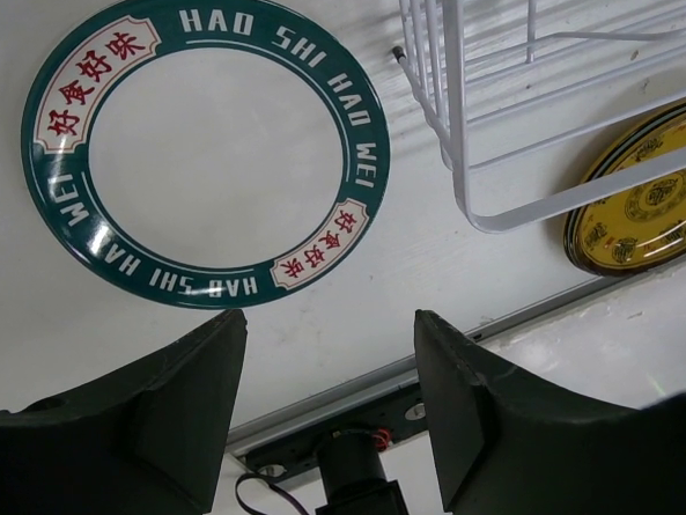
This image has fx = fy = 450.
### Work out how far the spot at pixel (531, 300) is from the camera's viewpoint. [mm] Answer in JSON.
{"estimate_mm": 414}

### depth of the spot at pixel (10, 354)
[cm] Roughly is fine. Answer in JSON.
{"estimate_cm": 30}

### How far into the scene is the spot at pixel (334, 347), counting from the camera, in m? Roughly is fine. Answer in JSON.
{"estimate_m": 0.38}

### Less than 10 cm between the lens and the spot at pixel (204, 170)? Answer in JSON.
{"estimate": false}

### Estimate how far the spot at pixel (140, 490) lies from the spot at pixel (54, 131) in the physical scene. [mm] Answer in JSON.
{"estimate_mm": 187}

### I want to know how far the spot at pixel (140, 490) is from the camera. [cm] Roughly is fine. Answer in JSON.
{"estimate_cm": 7}

